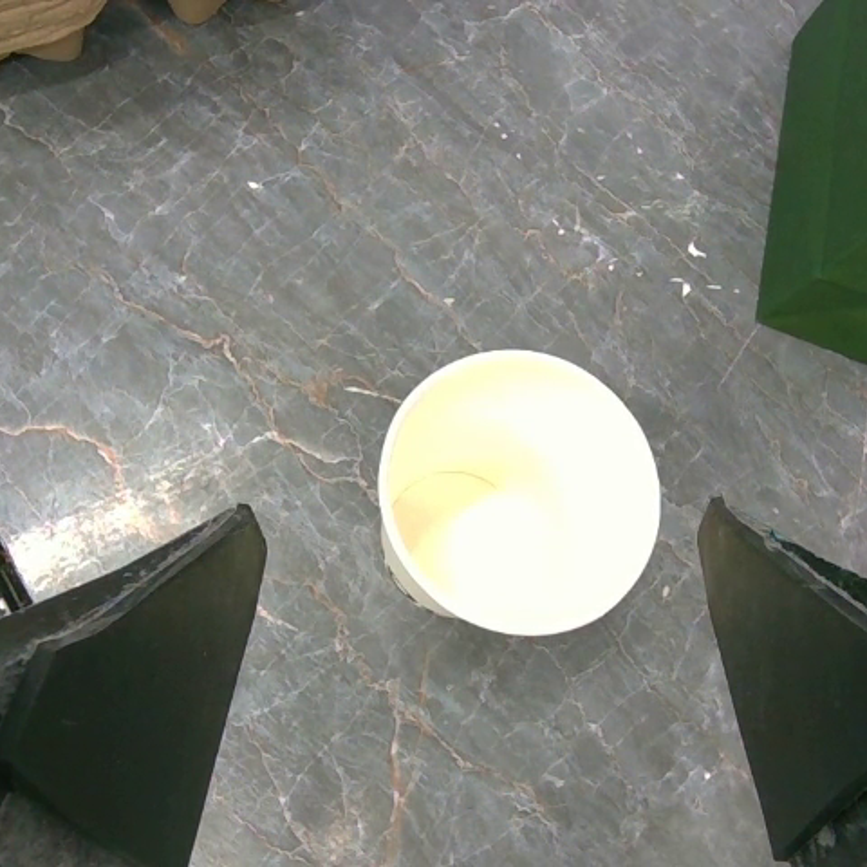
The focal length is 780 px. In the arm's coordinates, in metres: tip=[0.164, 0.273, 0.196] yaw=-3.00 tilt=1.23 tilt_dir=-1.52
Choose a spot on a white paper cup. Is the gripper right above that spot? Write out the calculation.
White paper cup: pixel (521, 488)
Spot straight below the gripper: (371, 621)
Gap right in the picture ≈ 0.058 m
Gap up in the picture ≈ 0.055 m
Picture right, in the arm's axes = (cos(yaw), sin(yaw)) = (cos(-3.00), sin(-3.00)) = (-0.990, -0.141)
Picture up, in the arm's axes = (-sin(yaw), cos(yaw)) = (0.141, -0.990)
Move = gap right · picture right + gap up · picture up = 0.058 · (-0.990, -0.141) + 0.055 · (0.141, -0.990) = (-0.050, -0.063) m
New position = tip + move = (0.164, 0.273) + (-0.050, -0.063) = (0.114, 0.210) m
Distance to move = √((-0.050)² + (-0.063)²) = 0.080 m
Lined up (within 0.02 m)? 0.080 ≥ 0.02, so no
